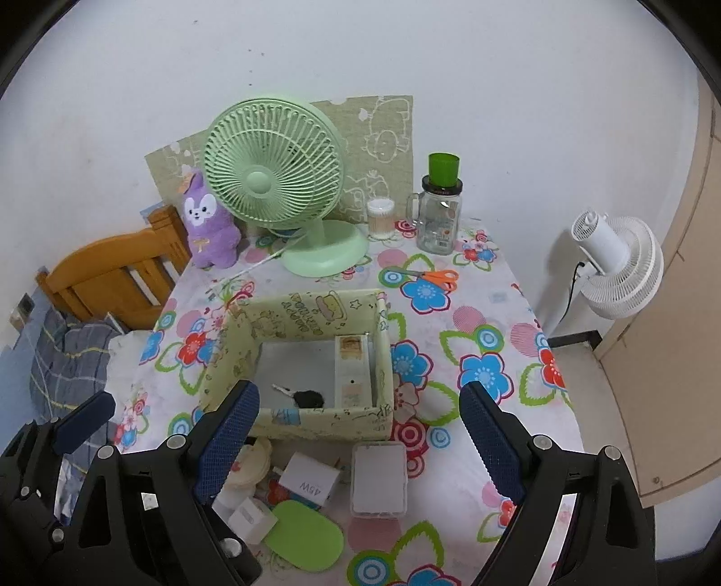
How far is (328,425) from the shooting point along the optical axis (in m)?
0.245

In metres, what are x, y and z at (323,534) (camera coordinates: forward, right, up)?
(0.224, -0.038, -0.243)

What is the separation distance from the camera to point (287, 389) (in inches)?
13.70

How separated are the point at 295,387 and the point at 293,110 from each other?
352mm

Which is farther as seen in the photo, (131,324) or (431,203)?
(131,324)

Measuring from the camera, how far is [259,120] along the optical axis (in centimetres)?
26.3

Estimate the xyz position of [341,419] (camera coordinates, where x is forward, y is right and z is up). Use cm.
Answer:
(23.5, -1.5, -9.9)

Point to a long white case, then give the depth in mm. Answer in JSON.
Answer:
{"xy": [352, 370], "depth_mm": 339}

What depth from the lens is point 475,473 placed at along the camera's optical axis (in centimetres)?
25.9

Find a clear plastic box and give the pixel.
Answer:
(379, 480)

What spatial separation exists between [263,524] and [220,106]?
67.8 cm

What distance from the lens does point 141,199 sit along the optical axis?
20.06 inches

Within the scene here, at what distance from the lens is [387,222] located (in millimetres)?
536

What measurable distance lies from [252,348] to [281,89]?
467 millimetres

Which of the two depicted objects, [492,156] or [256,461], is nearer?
[256,461]

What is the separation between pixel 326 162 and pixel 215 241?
32.5cm

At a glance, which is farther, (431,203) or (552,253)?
(552,253)

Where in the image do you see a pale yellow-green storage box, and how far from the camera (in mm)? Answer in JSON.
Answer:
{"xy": [316, 426], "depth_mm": 249}

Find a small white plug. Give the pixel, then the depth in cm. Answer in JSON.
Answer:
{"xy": [253, 519], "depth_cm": 21.7}

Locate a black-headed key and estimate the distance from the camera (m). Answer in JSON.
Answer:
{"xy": [307, 398], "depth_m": 0.337}

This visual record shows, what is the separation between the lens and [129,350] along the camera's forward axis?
50.4 centimetres

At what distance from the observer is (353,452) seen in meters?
0.274
